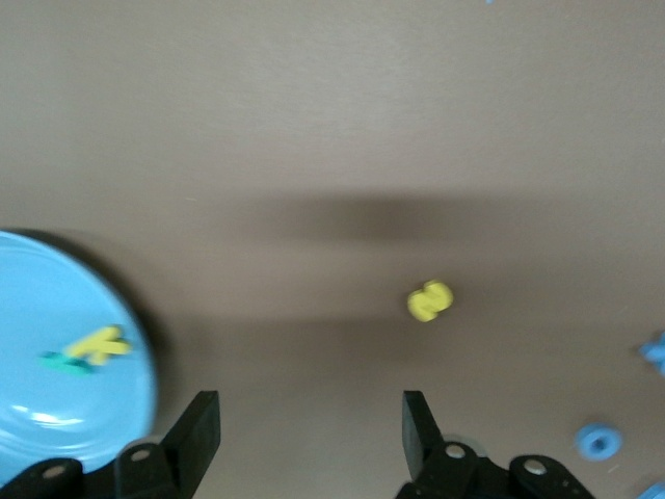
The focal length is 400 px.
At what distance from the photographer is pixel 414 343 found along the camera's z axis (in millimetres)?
270

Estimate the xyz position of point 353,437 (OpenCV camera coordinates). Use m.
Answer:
(0.013, 0.134, 0.293)

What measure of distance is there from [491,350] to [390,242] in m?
0.102

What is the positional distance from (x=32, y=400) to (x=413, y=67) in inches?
13.68

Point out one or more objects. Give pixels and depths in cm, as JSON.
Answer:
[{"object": "blue plate", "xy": [43, 417], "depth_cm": 29.6}]

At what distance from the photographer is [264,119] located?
238 millimetres

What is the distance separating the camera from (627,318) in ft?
0.840

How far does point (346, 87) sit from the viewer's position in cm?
23.1

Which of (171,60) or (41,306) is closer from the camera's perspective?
(171,60)

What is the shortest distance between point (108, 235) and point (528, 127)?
0.269 metres

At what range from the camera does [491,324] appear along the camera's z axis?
263mm

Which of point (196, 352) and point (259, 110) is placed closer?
point (259, 110)

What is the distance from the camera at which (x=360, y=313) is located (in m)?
0.267

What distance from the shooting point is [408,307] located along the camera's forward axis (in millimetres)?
264

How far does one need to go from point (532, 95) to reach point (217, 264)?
0.215 m

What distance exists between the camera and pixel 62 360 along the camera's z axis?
0.280m

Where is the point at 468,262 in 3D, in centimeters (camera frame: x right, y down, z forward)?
(8.3, 0.5, 25.4)
